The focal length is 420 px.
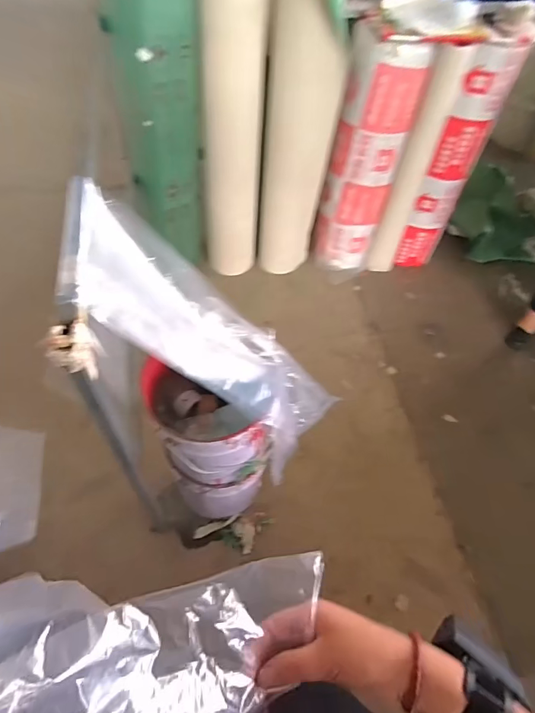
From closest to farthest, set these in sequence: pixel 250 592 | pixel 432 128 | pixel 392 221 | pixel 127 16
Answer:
pixel 250 592, pixel 127 16, pixel 432 128, pixel 392 221

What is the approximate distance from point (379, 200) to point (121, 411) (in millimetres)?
1402

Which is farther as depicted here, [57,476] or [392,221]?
[392,221]

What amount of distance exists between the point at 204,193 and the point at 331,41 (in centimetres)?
68.2

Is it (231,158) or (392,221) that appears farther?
(392,221)

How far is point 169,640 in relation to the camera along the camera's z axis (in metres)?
0.32

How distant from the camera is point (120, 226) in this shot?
739mm

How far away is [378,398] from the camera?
1.64 meters

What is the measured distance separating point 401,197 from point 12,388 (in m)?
1.81

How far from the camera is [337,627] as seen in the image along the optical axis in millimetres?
352

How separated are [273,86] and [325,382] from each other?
110.6cm

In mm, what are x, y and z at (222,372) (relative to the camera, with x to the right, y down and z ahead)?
(-83, 29, 765)

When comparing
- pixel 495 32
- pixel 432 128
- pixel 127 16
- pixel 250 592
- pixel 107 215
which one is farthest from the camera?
pixel 432 128

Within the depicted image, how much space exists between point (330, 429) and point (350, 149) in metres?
1.11

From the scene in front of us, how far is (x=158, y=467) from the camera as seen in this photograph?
126.6cm

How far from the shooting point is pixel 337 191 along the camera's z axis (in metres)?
1.75

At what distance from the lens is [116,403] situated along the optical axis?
0.98m

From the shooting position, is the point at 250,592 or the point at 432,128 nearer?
the point at 250,592

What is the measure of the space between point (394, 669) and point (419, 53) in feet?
5.39

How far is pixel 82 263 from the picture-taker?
629 millimetres

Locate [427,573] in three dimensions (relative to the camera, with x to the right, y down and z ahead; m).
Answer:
(0.540, 0.729, 1.406)

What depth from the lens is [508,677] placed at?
0.36 metres

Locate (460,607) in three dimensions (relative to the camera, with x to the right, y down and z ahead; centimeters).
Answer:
(61.2, 79.7, 132.6)
